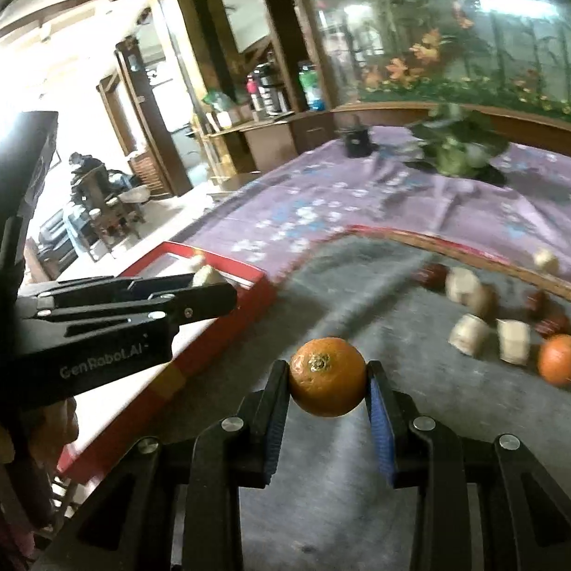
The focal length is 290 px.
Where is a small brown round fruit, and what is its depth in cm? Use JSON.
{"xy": [434, 274], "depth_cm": 22.7}
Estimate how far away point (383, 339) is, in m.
0.21
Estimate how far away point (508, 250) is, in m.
0.24
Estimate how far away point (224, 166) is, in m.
2.05
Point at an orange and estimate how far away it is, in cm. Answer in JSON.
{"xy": [328, 368], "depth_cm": 10.5}
